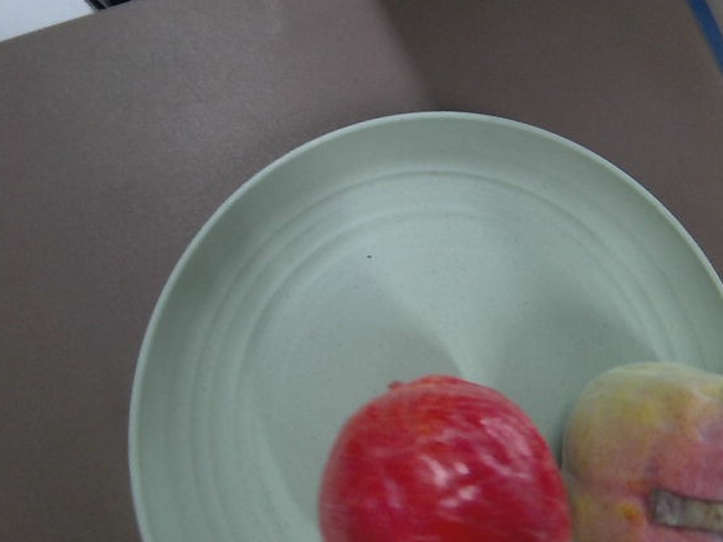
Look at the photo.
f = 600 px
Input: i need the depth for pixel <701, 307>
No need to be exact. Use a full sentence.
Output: The depth of pixel <701, 307> is 0.24 meters.
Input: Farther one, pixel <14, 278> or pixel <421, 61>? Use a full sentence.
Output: Of pixel <14, 278> and pixel <421, 61>, the one sitting further away is pixel <421, 61>.
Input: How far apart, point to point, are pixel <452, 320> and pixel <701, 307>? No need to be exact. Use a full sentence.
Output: In the real scene, pixel <452, 320> and pixel <701, 307> are separated by 0.10 meters, point to point.
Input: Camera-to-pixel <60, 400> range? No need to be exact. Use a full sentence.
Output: Along the camera's viewing axis, pixel <60, 400> is 0.22 meters out.
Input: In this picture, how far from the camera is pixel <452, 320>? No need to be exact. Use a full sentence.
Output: The z-distance from the camera to pixel <452, 320> is 0.24 meters.
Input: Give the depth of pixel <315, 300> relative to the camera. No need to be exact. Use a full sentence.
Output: The picture puts pixel <315, 300> at a depth of 0.23 meters.
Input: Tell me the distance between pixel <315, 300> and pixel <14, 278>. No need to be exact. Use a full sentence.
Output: The segment joining pixel <315, 300> and pixel <14, 278> has a length of 0.11 meters.
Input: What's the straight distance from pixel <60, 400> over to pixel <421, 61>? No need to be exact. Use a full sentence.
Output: Going straight from pixel <60, 400> to pixel <421, 61> covers 0.20 meters.
